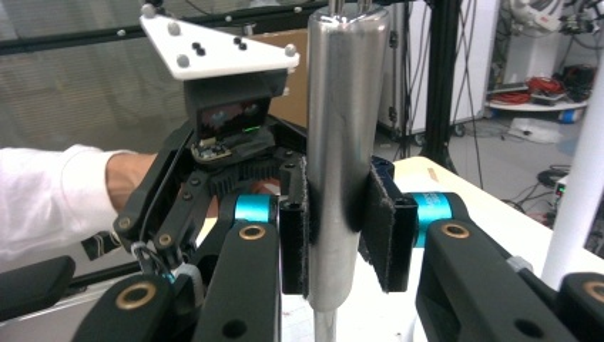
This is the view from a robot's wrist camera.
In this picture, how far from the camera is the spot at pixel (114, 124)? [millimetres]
About 1463 millimetres
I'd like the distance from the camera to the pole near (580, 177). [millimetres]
About 201 millimetres
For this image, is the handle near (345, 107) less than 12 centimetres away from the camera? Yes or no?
Yes
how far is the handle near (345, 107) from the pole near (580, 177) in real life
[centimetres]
About 21.2 centimetres
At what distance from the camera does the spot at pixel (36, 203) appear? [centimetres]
About 29.4 centimetres
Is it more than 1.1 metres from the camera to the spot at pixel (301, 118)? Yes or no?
Yes
